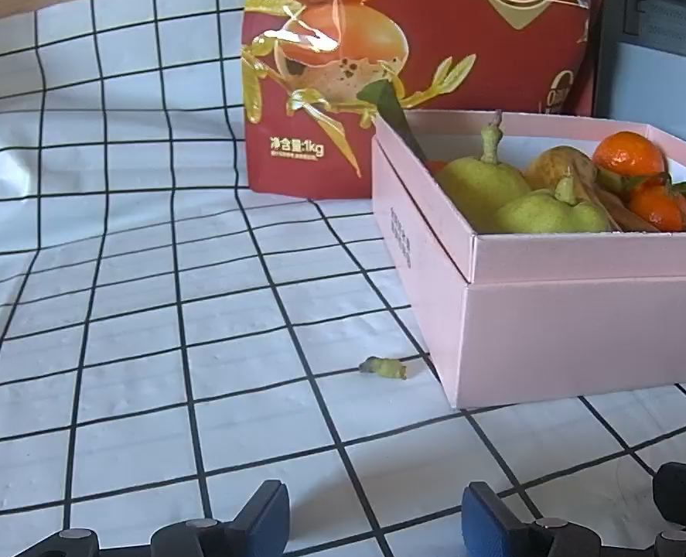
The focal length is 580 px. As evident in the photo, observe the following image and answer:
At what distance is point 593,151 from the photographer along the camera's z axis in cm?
35.9

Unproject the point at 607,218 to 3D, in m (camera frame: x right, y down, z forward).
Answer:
(0.096, -0.024, 0.196)

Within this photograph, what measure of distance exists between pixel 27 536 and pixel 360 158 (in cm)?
29.7

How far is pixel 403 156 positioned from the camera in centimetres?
26.4

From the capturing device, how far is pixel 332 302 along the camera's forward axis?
0.893ft

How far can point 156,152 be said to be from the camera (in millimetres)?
390

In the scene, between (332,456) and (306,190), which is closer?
(332,456)

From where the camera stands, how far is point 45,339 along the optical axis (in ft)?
0.830

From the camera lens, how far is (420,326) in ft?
0.806

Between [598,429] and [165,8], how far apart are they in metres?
0.399

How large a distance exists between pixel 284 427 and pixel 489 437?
7.1 centimetres

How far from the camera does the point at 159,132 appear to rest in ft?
1.292

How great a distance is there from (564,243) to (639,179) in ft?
0.630

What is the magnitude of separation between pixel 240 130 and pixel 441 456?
319 millimetres

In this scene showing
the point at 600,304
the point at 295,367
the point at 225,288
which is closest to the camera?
the point at 600,304

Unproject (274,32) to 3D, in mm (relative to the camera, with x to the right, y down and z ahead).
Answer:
(-46, -163, 357)

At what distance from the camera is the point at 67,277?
0.311m

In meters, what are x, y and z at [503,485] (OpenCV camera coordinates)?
(0.050, 0.064, 0.169)

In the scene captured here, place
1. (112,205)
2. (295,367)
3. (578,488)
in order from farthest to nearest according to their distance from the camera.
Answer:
(112,205)
(295,367)
(578,488)

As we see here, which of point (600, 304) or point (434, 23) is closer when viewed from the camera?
point (600, 304)

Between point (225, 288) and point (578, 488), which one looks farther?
point (225, 288)

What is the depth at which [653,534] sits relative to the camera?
0.476 feet

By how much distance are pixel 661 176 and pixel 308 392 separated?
0.264 m
